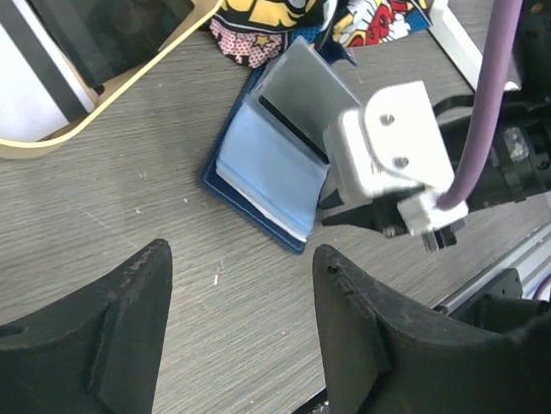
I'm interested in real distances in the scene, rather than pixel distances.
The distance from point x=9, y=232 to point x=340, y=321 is 19.3 centimetres.
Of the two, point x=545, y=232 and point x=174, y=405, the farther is point x=545, y=232.
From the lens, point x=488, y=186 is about 24.9 centimetres away.
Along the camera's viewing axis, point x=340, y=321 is 10.4 centimetres out.
